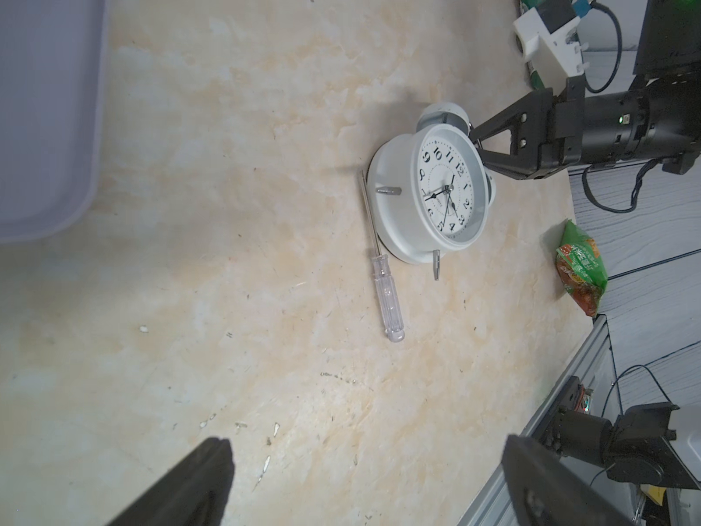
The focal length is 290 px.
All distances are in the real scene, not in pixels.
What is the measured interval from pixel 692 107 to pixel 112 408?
43.4 centimetres

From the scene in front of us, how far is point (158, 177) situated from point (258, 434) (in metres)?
0.161

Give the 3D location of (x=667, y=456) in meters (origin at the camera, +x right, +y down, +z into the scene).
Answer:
(0.356, 0.203, 0.311)

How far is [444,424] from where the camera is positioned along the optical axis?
0.298 m

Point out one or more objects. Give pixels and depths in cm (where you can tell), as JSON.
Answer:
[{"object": "small packet", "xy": [581, 268], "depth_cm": 43.3}, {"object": "clear-handled screwdriver", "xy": [384, 282]}]

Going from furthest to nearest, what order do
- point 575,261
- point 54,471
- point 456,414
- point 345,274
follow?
point 575,261 > point 456,414 > point 345,274 > point 54,471

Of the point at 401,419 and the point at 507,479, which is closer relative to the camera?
the point at 507,479

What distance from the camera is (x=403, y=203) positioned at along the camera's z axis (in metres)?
0.238

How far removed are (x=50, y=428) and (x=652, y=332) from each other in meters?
0.870

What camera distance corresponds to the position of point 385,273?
264 millimetres

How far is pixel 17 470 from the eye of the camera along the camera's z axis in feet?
0.431

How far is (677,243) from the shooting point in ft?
1.703

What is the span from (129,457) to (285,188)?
175 mm

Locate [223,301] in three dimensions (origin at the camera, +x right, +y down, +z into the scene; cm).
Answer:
(-8.0, 2.3, 18.8)

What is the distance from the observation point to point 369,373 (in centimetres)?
24.9

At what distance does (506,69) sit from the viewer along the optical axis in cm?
42.4

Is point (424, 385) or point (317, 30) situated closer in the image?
point (317, 30)

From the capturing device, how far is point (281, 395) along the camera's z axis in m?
0.204
